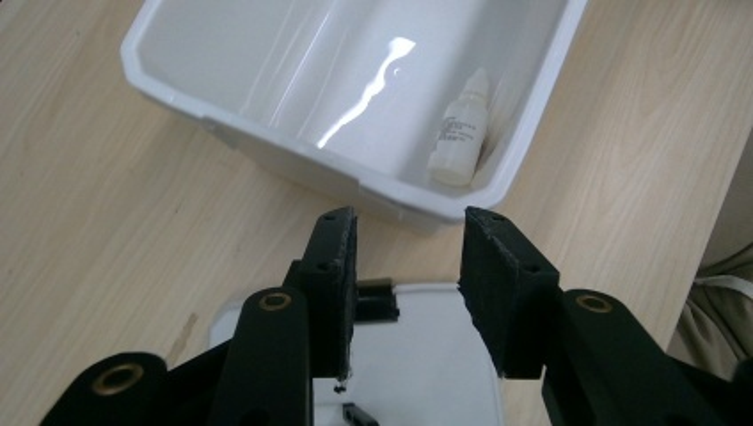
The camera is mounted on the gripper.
- Would you mind estimating how wide the small white dropper bottle is (cm)?
- Close to 3.1 cm.
- What's the as-the-crow-flies distance from the white tub at (320,82) to the small white dropper bottle at (453,158) (cm)?
- Straight line: 12.2 cm.
